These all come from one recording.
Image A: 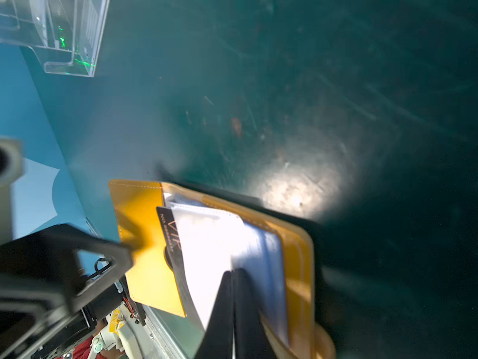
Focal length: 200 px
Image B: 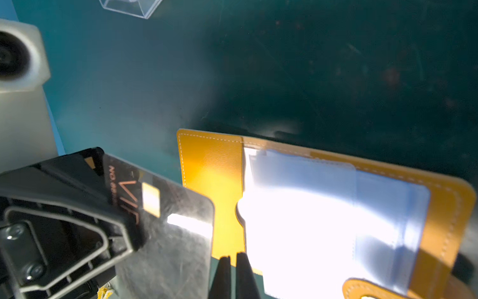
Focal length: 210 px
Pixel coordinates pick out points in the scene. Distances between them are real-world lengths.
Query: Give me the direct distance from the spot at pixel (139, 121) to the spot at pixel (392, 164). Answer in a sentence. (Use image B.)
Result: distance from the spot at pixel (139, 121) to the spot at pixel (392, 164) is roughly 22.0 centimeters
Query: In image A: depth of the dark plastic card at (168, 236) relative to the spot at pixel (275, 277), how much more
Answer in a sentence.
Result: The distance from the camera to the dark plastic card at (168, 236) minus the distance to the spot at pixel (275, 277) comes out to 4.3 centimeters.
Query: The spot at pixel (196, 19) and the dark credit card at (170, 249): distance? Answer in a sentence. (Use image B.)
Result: The distance from the spot at pixel (196, 19) to the dark credit card at (170, 249) is 12.6 centimeters.
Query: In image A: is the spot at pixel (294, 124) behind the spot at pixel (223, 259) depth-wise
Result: nope
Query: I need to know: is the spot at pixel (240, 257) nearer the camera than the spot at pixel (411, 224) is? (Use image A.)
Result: nope
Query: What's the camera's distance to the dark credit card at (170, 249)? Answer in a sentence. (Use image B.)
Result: The camera's distance to the dark credit card at (170, 249) comes out to 8.8 centimeters.
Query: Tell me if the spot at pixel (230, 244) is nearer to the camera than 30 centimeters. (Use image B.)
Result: yep
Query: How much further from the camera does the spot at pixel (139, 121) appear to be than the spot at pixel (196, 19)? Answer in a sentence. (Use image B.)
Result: Along the optical axis, the spot at pixel (139, 121) is offset behind the spot at pixel (196, 19) by 9.1 centimeters.
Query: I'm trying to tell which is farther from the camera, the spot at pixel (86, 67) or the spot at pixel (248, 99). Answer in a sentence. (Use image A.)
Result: Of the spot at pixel (86, 67) and the spot at pixel (248, 99), the more distant from the viewpoint is the spot at pixel (86, 67).
